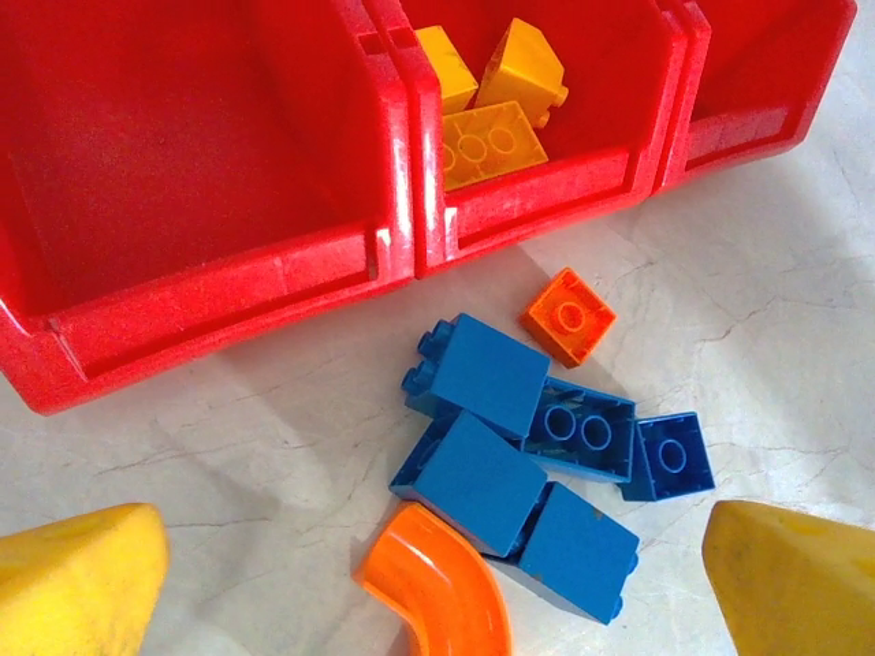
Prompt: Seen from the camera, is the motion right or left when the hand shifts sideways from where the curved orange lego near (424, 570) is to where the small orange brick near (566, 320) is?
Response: Right.

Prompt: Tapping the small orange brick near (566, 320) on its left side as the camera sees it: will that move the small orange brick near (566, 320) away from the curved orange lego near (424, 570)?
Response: Yes.

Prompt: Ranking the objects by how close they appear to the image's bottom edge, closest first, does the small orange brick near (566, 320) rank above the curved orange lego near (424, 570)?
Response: No.

